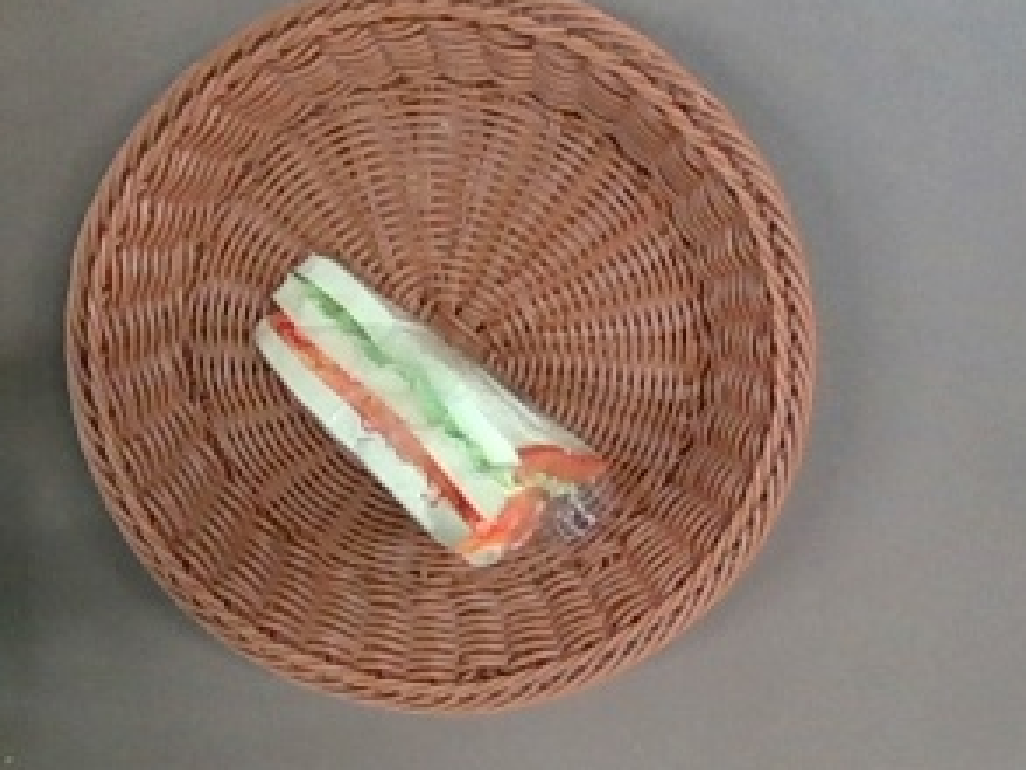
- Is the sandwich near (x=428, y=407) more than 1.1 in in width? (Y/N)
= Y.
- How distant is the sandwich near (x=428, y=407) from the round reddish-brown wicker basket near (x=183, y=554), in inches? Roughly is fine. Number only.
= 5
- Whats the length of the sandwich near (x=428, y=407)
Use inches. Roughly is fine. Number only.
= 6
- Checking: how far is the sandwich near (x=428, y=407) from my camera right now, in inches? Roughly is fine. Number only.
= 19
